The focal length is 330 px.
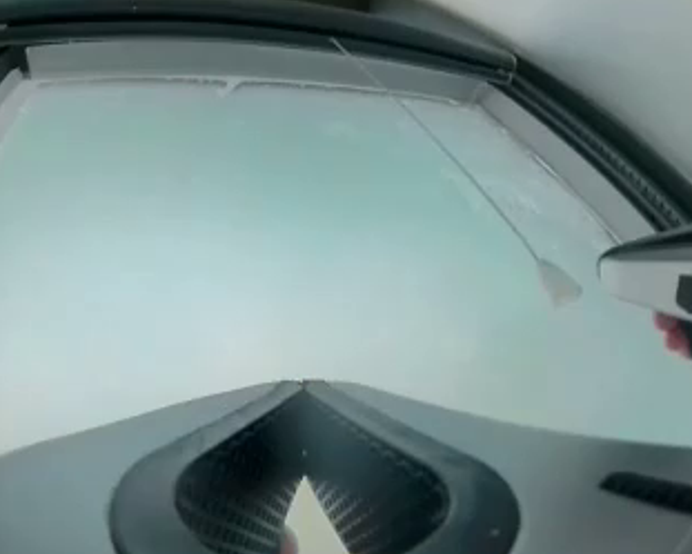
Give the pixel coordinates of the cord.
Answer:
(481,188)

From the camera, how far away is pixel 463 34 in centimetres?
64.5

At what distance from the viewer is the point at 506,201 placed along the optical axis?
38.5 cm

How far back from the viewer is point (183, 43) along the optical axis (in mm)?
323

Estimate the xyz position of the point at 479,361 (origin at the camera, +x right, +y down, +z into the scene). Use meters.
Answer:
(0.093, 0.060, 0.231)

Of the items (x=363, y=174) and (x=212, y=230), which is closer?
(x=212, y=230)

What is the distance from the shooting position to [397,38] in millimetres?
411

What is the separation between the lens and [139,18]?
0.866 ft

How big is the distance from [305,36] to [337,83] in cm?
11.1

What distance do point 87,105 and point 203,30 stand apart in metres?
0.160

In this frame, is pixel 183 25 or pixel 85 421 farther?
pixel 183 25

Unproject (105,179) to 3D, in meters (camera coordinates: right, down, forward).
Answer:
(-0.197, -0.077, 0.226)

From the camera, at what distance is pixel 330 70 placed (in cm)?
43.4

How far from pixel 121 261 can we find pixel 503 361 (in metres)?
0.273

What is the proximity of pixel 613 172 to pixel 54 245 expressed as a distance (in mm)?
641

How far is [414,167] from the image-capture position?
0.371m

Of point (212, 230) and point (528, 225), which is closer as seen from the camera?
point (212, 230)

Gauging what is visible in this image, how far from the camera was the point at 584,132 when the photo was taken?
437 mm
